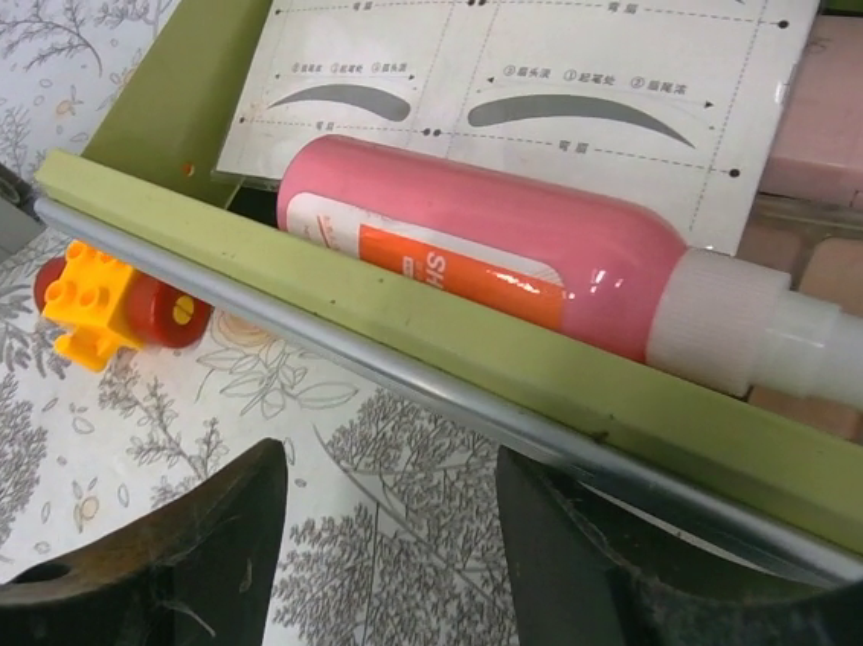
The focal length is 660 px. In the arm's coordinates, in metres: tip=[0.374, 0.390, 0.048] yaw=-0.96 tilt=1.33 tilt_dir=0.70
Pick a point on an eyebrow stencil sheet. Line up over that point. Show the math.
Eyebrow stencil sheet: at (609, 98)
Going straight down, the gripper lands at: (439, 495)
Error right in the picture ≈ 0.058 m
Error up in the picture ≈ 0.071 m
Picture right, in the arm's axes = (cos(yaw), sin(yaw)) = (cos(-0.96), sin(-0.96)) = (0.574, -0.819)
Picture up, in the arm's axes = (-sin(yaw), cos(yaw)) = (0.819, 0.574)
Move = error right * picture right + error up * picture up = 0.058 * (0.574, -0.819) + 0.071 * (0.819, 0.574) = (0.091, -0.007) m
Goal = tip + move = (0.374, 0.390) + (0.091, -0.007) = (0.465, 0.383) m
Distance to move = sqrt(0.091^2 + (-0.007)^2) = 0.091 m
Lined up to begin with (within 0.02 m)? 0.091 >= 0.02, so no
